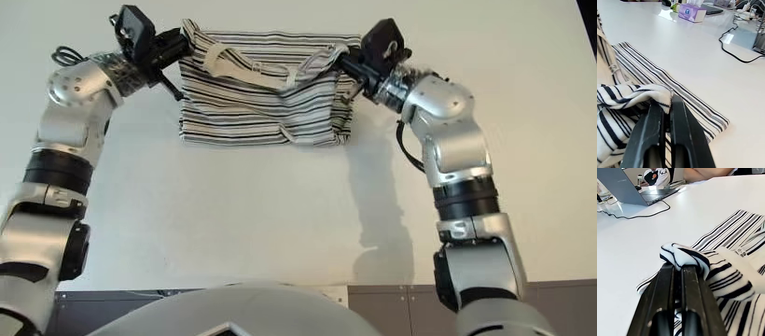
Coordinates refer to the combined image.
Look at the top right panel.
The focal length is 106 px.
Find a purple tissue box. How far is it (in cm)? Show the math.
Location: (692, 12)
Edge pixels: (679, 9), (704, 17)
Span in pixels = √((704 - 679)² + (17 - 9)²) = 26 px
Physical span ≈ 15.1 cm
Distance = focal length · physical span / span in pixels = 106 · 15.1 / 26 = 61.6 cm
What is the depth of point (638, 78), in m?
0.231
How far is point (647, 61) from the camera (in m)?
0.282
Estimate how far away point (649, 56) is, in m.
0.302
